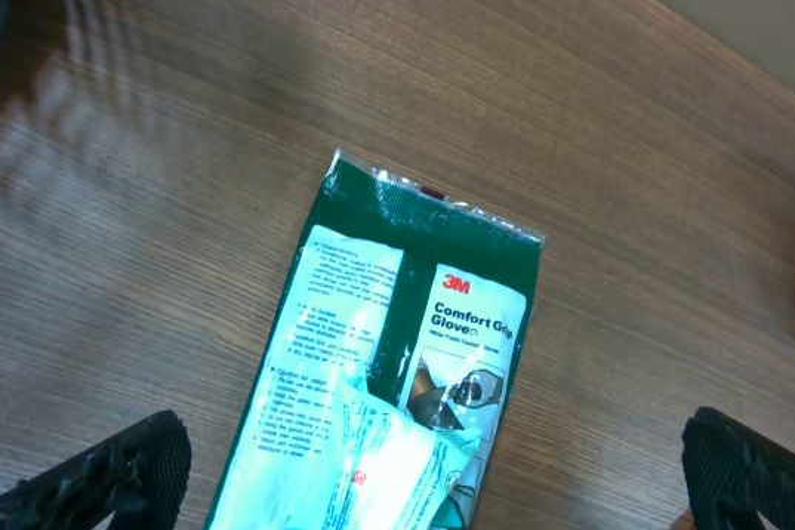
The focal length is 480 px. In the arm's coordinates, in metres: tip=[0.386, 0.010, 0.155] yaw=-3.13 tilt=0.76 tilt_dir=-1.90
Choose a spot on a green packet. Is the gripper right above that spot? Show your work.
Green packet: pixel (381, 393)
Going straight down, the gripper lands at: (350, 408)
Error right in the picture ≈ 0.015 m
Error up in the picture ≈ 0.008 m
Picture right, in the arm's axes = (cos(yaw), sin(yaw)) = (cos(-3.13), sin(-3.13)) = (-1.000, -0.012)
Picture up, in the arm's axes = (-sin(yaw), cos(yaw)) = (0.012, -1.000)
Move = error right · picture right + error up · picture up = 0.015 · (-1.000, -0.012) + 0.008 · (0.012, -1.000) = (-0.015, -0.008) m
Target = tip + move = (0.386, 0.010) + (-0.015, -0.008) = (0.371, 0.002) m
Distance to move = √((-0.015)² + (-0.008)²) = 0.017 m
Lined up (within 0.02 m)? 0.017 < 0.02, so yes
